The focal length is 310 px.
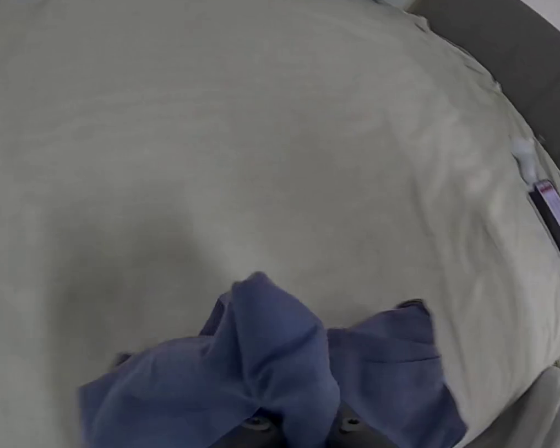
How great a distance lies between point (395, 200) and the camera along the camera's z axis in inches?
14.22

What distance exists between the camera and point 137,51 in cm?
38.5

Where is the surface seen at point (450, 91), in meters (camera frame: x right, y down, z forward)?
(0.367, -0.307, 0.592)

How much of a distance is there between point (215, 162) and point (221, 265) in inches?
4.47

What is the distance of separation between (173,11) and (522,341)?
784 mm

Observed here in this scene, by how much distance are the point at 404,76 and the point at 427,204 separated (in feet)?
1.09

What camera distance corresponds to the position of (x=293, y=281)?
0.27 m

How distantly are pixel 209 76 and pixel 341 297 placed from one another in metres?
0.33

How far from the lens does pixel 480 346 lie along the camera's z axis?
0.29m

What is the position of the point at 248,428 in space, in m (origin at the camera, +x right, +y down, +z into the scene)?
(-0.011, 0.063, 0.083)

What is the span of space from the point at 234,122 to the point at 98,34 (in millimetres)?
309

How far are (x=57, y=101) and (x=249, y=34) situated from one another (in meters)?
0.33

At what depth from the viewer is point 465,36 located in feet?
2.53

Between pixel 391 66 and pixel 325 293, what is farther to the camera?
pixel 391 66

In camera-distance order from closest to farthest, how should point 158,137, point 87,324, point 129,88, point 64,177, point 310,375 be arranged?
point 310,375
point 87,324
point 64,177
point 158,137
point 129,88

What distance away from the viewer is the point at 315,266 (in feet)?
0.93

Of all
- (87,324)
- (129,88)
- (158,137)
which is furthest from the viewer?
(129,88)

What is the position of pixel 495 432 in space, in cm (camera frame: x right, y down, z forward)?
(32.9, 31.2, 32.5)

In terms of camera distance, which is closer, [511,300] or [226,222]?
[226,222]

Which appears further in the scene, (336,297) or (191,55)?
(191,55)

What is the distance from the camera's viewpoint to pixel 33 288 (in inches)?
7.87

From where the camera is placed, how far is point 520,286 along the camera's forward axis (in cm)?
36.4

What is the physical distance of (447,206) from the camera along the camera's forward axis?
0.39m
